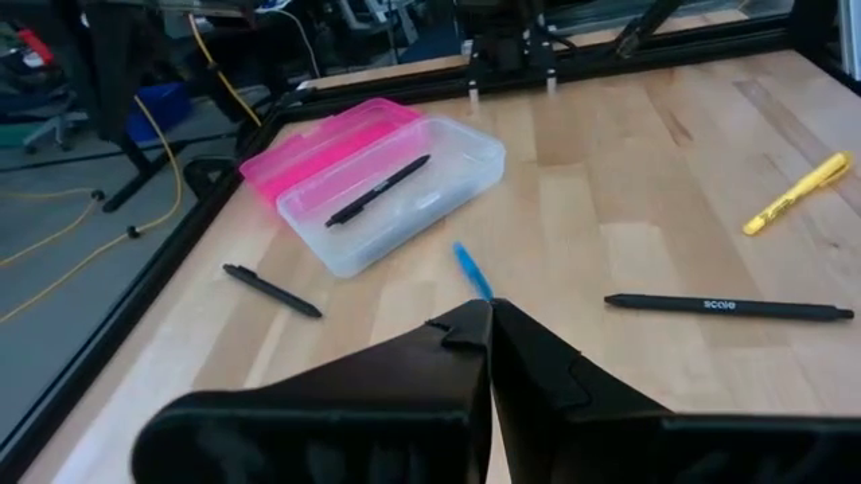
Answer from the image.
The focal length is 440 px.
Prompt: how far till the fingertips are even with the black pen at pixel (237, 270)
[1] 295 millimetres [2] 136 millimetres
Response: 1

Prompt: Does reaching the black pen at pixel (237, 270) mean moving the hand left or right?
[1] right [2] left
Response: 2

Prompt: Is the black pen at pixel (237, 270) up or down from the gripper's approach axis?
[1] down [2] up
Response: 1

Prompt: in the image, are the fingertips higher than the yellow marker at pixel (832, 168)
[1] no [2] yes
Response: 1

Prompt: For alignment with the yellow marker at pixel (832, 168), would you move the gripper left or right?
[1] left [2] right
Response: 2

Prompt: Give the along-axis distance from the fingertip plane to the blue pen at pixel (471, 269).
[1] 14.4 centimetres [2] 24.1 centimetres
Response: 2

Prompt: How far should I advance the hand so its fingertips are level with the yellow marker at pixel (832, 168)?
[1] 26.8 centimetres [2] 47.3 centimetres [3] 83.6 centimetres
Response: 1

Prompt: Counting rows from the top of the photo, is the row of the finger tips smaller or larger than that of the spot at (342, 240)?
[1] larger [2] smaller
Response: 1

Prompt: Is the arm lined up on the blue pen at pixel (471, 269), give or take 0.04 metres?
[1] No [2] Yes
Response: 1

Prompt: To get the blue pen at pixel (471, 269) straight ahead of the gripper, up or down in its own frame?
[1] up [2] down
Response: 2

